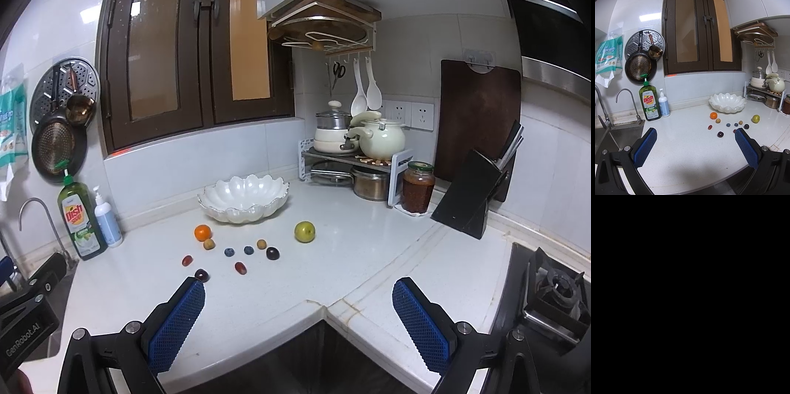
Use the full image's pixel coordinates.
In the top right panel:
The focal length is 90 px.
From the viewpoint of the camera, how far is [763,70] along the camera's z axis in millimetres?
667

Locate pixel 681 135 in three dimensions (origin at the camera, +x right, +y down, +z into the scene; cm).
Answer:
(-5.5, 18.5, 43.0)

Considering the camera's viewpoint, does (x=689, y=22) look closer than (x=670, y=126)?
No

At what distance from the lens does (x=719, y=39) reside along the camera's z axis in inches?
28.54

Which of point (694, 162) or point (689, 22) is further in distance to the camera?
point (689, 22)

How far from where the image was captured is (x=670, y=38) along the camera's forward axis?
0.611 meters

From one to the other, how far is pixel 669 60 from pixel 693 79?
0.236 metres

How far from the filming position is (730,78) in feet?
2.588

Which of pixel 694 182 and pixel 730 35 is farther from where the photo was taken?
pixel 730 35

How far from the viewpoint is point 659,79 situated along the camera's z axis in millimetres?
624

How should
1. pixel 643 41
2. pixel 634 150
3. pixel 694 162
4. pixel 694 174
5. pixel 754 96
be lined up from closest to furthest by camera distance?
pixel 634 150, pixel 694 174, pixel 694 162, pixel 643 41, pixel 754 96

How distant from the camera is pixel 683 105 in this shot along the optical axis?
2.356 feet

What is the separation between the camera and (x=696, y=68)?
74.6 centimetres

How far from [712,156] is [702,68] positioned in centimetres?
65.2

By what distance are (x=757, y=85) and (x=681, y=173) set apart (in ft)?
2.689

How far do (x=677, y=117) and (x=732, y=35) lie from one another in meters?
0.910

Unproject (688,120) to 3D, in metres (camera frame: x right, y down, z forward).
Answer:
(-0.026, 0.137, 0.562)

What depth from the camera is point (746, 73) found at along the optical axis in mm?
831

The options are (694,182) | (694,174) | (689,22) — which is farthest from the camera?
(689,22)

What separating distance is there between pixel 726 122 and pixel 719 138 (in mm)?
139

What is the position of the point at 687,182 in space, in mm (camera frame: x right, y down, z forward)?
(-19, 261, 204)

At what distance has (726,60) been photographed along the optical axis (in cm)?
81.1

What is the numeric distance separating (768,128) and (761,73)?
0.492m
